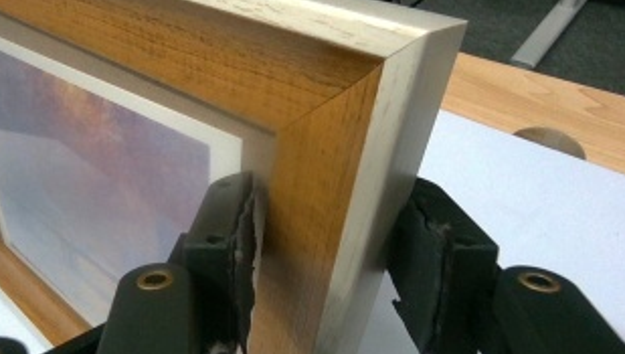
Input: Could you work out the distance between the spot at column 290, row 352 and the spot at column 466, row 235, in millimeters? Leave out the unit.
Output: 48
Input: In this picture, how far from the camera is the spot at column 466, row 235, in millimeters? Leave out the unit.
Output: 78
Input: Estimate how far from the lens the spot at column 389, row 55 is. Measure in millimeters. Leave out the unit.
Output: 68
Input: The spot at column 369, row 227 is how far from the spot at column 280, row 346, in millimeters? Leave out the unit.
Output: 39
Input: The spot at column 280, row 346 is it farther from camera than the spot at column 425, row 164?
Output: no
Input: dist the spot at column 551, row 160 to the spot at column 389, row 55, in millimeters? Leave out the unit.
Output: 260
